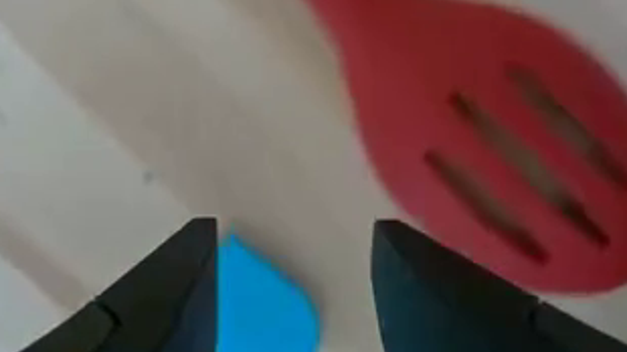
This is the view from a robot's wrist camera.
Comparing how far point (448,259) and point (187,39) are from the camera, the nearer is point (448,259).
From the lens, point (203,223) is about 10.3 cm away.
Point (102,251) is at a depth of 16.7 cm.
Point (545,23) has a depth from the camera of 15.1 cm.
The distance from the camera to point (90,338) comes out to 6.5 cm.
The direct distance between point (545,23) and point (90,338) works out to 12.4 cm.
